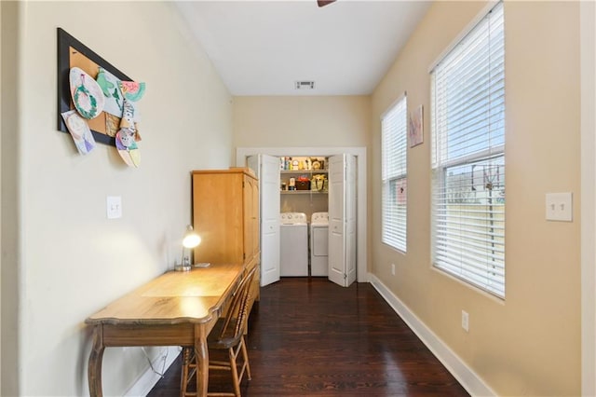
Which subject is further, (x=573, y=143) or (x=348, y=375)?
(x=348, y=375)

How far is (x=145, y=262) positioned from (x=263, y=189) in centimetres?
232

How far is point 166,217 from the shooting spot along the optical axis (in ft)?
7.02

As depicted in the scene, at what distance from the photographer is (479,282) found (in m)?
1.80

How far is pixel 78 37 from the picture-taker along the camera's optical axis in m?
1.30

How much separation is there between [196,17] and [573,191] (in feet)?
9.29

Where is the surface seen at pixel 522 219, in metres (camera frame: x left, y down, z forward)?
(-1.12, 0.10, 1.43)

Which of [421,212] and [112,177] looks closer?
[112,177]

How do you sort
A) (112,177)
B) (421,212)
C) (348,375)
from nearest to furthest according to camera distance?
(112,177) → (348,375) → (421,212)

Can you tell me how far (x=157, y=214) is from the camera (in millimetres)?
2016

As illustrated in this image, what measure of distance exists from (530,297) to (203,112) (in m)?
3.00

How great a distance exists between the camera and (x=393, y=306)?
3217 mm

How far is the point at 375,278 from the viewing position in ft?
13.3

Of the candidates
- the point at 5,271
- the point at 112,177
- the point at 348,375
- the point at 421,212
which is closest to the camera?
the point at 5,271

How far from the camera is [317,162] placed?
16.3 feet

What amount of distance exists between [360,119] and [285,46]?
1811 mm

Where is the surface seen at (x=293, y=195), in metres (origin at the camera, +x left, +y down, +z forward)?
(0.08, -0.06, 5.19)

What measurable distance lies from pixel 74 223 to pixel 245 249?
1474 mm

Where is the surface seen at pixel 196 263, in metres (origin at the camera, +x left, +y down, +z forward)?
(0.89, 0.57, 2.52)

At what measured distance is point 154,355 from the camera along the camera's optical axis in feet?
6.42

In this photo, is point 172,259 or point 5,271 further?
point 172,259

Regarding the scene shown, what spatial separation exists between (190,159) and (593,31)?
2617mm

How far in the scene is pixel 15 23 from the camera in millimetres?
1032
